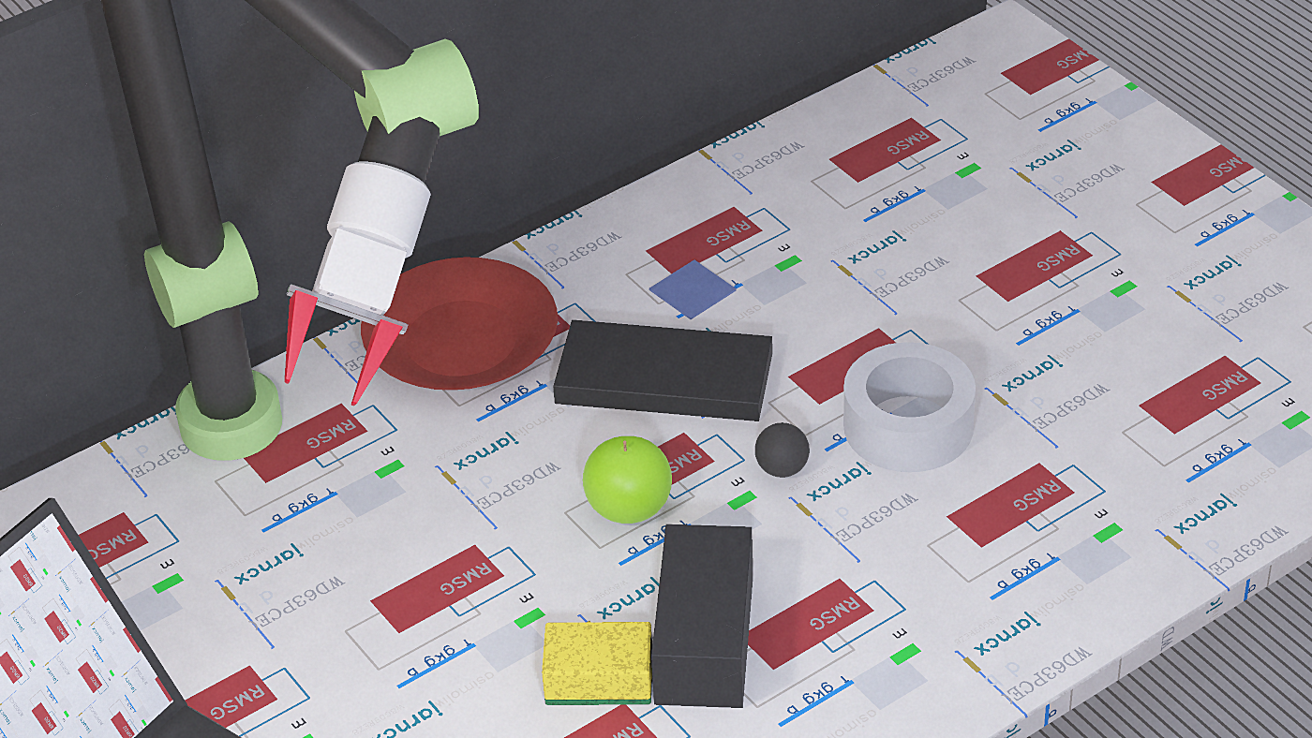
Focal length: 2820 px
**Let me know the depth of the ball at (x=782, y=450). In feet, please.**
7.9

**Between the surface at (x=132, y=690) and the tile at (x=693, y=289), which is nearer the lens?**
surface at (x=132, y=690)

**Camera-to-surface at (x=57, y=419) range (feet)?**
8.3

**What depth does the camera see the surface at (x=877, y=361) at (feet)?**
8.1

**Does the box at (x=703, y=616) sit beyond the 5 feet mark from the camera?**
yes

